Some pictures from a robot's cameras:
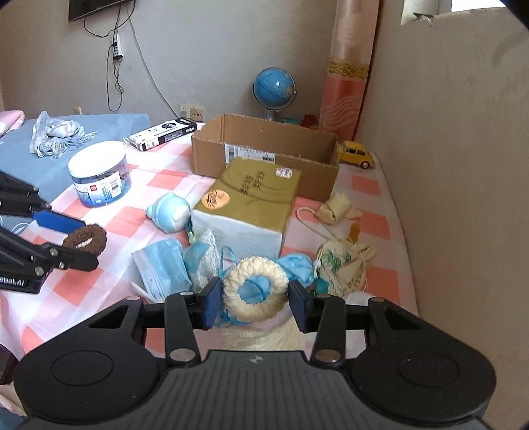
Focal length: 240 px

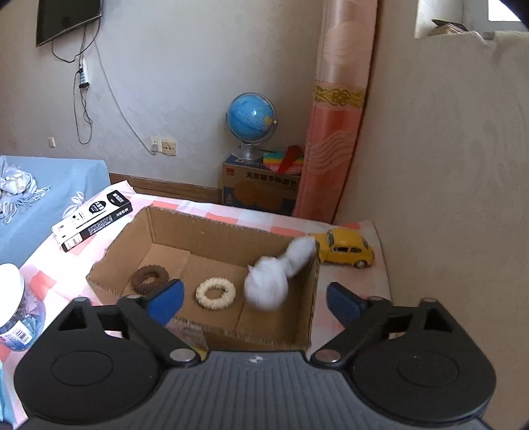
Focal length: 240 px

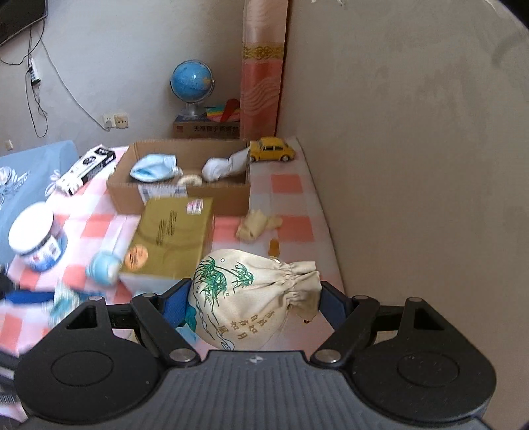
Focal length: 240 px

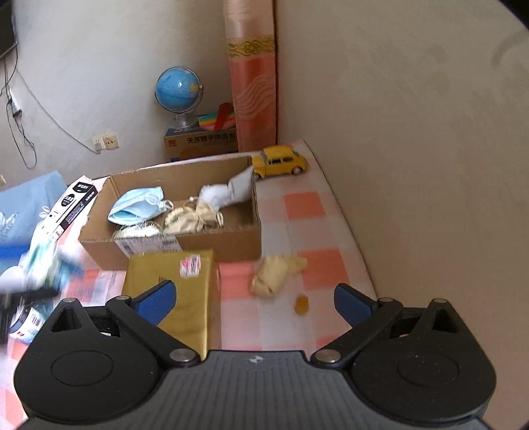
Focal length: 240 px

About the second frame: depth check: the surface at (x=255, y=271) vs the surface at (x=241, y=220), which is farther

The surface at (x=241, y=220).

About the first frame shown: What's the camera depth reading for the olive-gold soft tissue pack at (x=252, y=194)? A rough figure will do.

Approximately 27cm.

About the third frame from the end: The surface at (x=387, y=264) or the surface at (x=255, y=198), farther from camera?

The surface at (x=255, y=198).

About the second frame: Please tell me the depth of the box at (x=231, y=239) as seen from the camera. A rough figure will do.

Approximately 30cm.

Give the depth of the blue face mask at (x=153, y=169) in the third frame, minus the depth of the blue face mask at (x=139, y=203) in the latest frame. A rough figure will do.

8cm.

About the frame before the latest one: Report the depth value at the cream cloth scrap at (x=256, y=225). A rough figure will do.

Approximately 34cm.

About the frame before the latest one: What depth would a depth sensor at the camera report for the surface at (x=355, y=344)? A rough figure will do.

Approximately 6cm.

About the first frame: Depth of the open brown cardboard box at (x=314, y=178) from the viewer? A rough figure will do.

Approximately 35cm.

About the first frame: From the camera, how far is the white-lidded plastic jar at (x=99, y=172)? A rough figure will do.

Approximately 30cm.

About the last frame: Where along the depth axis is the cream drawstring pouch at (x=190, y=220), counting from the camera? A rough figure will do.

Approximately 29cm.

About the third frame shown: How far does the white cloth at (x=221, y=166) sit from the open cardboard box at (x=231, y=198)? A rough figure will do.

Approximately 9cm.

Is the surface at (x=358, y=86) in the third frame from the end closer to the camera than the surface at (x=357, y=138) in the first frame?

Yes.

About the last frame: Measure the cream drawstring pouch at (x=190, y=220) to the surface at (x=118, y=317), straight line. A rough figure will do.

Approximately 23cm.

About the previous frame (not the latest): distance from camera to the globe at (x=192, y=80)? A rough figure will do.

Approximately 93cm.

